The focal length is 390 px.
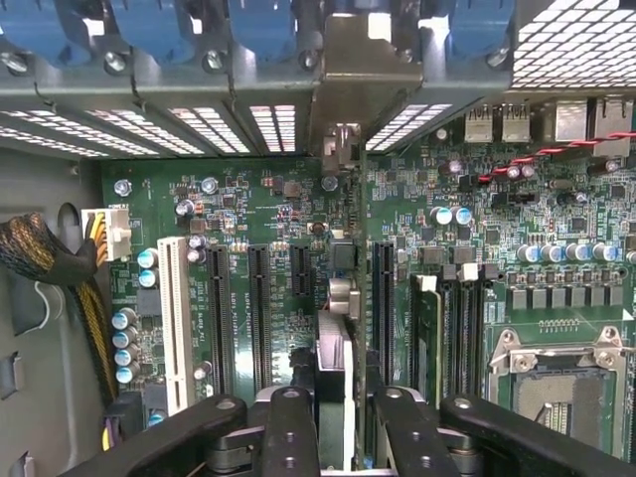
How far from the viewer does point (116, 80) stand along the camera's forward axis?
0.08m

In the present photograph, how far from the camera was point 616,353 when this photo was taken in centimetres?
20.4

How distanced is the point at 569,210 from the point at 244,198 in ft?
0.54

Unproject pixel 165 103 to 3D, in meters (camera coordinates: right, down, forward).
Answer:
(-0.036, -0.033, 0.092)

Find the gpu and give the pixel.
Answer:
[335, 364]

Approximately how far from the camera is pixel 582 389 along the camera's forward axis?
207 mm

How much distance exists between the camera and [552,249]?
19.3 cm

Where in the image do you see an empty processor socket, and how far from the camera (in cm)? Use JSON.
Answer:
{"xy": [567, 393], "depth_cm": 20.7}

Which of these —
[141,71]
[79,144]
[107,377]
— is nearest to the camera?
[141,71]

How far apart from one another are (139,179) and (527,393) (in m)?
0.23

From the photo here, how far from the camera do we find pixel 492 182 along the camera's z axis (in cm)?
19.6

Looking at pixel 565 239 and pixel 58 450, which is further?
pixel 565 239

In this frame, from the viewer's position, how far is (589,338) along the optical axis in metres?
0.21

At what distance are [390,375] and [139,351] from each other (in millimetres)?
126

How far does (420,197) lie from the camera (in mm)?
196

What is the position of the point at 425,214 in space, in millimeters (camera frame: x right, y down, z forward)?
(55, -15, 196)

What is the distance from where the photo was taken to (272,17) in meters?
0.07

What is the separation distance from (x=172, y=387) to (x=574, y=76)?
8.41 inches

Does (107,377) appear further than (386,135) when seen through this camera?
Yes
